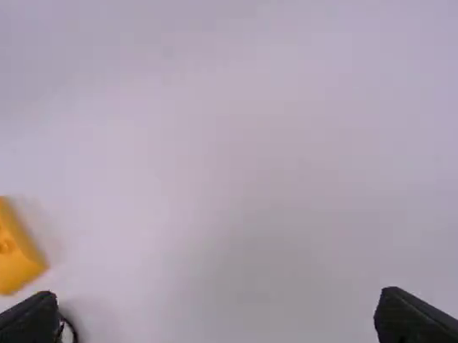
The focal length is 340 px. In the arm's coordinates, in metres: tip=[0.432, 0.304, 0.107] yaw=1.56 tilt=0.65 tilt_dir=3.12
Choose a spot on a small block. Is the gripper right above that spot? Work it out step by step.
Small block: at (2, 246)
Where the gripper would land: (218, 275)
Offset right in the picture: about -0.140 m
Offset up in the picture: about 0.020 m
Picture right, in the arm's axes = (cos(yaw), sin(yaw)) = (cos(1.56), sin(1.56)) = (0.011, 1.000)
Picture up, in the arm's axes = (-sin(yaw), cos(yaw)) = (-1.000, 0.011)
Move = offset right * picture right + offset up * picture up = -0.140 * (0.011, 1.000) + 0.020 * (-1.000, 0.011) = (-0.022, -0.140) m
Goal = tip + move = (0.432, 0.304) + (-0.022, -0.140) = (0.410, 0.164) m
Length of the move = sqrt((-0.022)^2 + (-0.140)^2) = 0.142 m
Lined up (within 0.02 m)? 0.142 >= 0.02, so no
